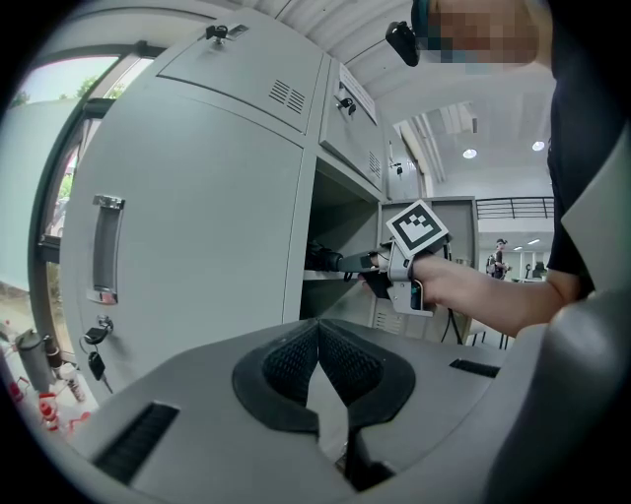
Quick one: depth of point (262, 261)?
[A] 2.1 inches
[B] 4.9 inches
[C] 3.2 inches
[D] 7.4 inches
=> D
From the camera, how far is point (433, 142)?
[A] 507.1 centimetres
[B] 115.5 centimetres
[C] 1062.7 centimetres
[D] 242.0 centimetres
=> D
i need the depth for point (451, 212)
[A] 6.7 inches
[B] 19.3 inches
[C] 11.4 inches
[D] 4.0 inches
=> C
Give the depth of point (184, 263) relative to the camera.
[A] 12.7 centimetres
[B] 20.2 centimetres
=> A
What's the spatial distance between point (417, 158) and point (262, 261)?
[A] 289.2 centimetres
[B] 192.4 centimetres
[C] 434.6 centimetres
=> C
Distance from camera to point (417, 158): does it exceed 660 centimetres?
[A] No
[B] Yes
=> A
